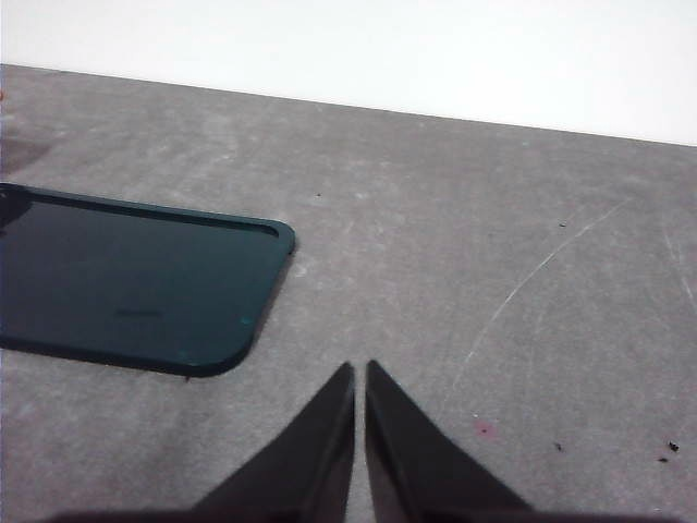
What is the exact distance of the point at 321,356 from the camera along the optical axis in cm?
28.7

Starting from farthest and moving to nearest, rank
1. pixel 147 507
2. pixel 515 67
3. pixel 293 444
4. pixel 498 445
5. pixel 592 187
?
pixel 515 67 > pixel 592 187 > pixel 498 445 > pixel 147 507 > pixel 293 444

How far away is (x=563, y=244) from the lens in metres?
0.421

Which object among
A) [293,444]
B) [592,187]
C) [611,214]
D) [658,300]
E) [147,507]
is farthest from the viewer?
[592,187]

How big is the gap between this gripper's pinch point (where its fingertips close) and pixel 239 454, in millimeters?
136

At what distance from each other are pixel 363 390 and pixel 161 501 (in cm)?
10.9

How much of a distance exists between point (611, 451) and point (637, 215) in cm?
30.6

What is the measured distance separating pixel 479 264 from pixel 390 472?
31.5 cm

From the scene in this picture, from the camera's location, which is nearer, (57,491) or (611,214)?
(57,491)

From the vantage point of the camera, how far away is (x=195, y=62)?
680mm

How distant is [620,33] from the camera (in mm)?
597

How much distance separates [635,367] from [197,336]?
265 mm

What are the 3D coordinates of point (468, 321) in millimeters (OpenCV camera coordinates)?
(74, 41, 325)

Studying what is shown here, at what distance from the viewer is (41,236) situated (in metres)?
0.359

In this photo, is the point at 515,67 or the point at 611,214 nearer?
the point at 611,214

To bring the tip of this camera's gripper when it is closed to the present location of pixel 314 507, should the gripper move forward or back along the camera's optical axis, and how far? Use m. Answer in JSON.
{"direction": "back", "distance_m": 0.052}

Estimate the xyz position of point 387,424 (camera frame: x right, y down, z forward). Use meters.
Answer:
(0.005, 0.030, 0.089)

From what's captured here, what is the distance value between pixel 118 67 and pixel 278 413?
64.0 centimetres

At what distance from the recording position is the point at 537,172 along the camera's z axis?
0.548 metres

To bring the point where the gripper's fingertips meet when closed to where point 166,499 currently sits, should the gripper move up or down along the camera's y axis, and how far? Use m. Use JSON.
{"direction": "down", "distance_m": 0.072}

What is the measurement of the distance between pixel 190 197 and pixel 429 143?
30.1 centimetres

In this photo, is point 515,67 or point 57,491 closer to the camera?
point 57,491

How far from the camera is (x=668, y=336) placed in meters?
0.331

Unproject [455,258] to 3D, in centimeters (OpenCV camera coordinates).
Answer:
(7.8, -0.1, 38.8)

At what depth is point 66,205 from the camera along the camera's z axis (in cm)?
39.7

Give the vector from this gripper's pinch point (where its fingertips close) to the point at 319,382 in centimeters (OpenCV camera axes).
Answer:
(-2.2, 3.8, 14.8)

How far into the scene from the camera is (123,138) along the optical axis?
52.4cm
